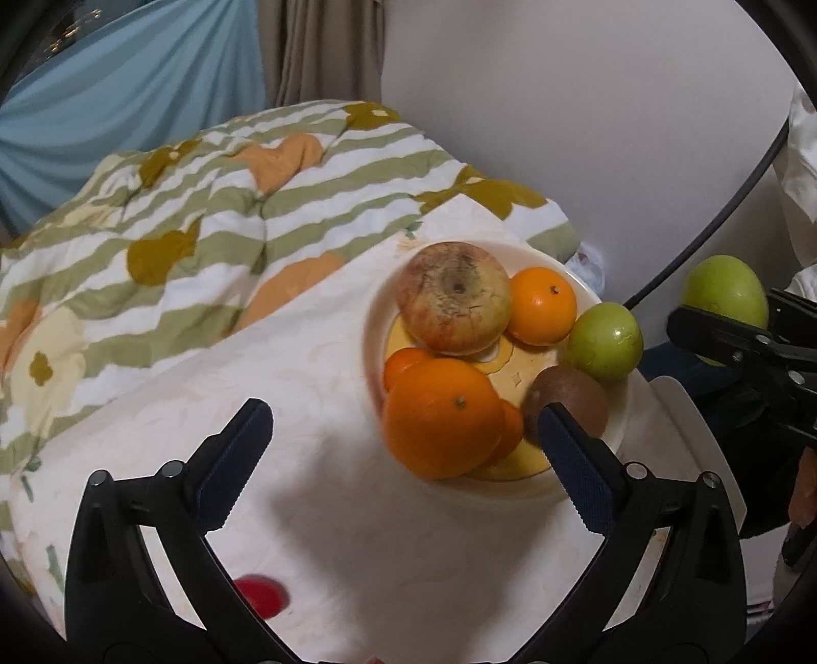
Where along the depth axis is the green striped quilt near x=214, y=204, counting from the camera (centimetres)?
around 47.6 cm
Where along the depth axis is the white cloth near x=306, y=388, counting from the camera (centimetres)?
around 19.6 cm
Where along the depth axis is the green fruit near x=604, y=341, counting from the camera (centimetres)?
around 16.8 cm
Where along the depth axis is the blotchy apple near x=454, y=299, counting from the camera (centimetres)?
around 17.2 cm
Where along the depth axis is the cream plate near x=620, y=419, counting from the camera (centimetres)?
around 16.8 cm
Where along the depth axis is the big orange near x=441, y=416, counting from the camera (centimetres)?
around 12.5 cm
